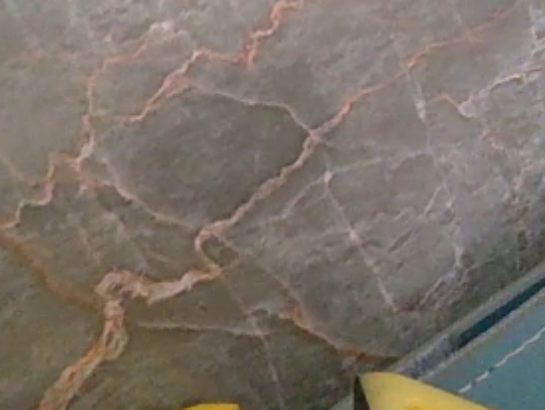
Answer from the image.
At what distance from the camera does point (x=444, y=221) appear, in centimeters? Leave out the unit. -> 11
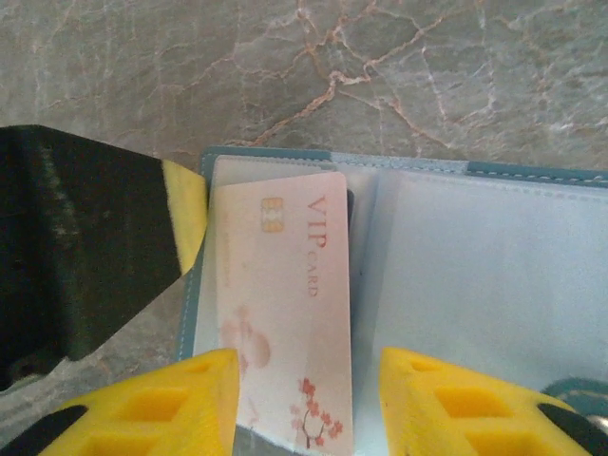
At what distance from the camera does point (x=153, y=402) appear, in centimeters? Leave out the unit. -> 7
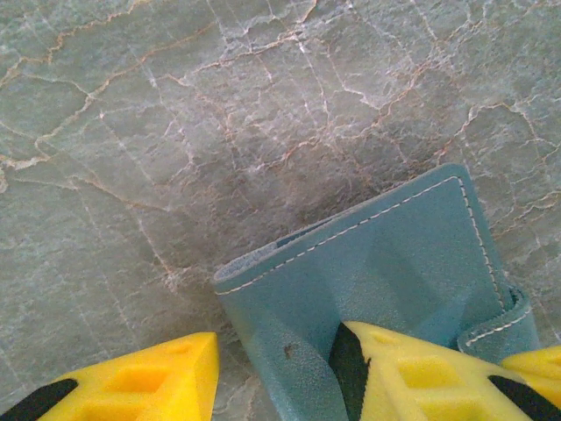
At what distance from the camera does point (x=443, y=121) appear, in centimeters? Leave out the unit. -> 11
